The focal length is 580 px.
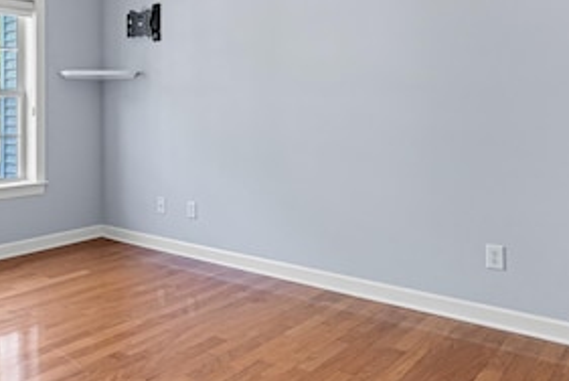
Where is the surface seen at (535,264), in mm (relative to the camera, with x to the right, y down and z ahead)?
(1232, 353, 3460)

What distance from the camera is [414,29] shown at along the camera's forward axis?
11.8 ft

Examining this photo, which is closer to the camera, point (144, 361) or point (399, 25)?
point (144, 361)

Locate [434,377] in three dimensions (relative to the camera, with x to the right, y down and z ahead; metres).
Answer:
(0.61, 0.81, 2.90)

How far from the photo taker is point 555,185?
11.0 ft

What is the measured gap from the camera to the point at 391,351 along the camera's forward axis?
315cm

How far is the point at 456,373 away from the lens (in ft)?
9.72

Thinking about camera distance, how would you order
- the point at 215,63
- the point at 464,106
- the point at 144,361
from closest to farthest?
the point at 144,361 → the point at 464,106 → the point at 215,63

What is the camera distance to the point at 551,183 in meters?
3.37

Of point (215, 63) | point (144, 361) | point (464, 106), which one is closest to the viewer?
point (144, 361)

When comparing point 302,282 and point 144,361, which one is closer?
point 144,361

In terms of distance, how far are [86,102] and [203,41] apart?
130 cm

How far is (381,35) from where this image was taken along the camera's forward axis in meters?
3.70

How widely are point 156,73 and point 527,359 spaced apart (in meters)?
3.12

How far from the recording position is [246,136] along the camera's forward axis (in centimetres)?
427

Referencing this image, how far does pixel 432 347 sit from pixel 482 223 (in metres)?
0.76

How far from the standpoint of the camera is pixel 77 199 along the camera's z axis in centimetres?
491

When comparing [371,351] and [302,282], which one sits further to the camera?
[302,282]

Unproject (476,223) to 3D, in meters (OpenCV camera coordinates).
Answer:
(1.00, 0.16, 3.57)

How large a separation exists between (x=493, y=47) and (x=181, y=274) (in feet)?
7.95

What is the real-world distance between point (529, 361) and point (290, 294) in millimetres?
1309

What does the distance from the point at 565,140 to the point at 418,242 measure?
0.94 meters

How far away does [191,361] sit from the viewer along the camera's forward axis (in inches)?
111
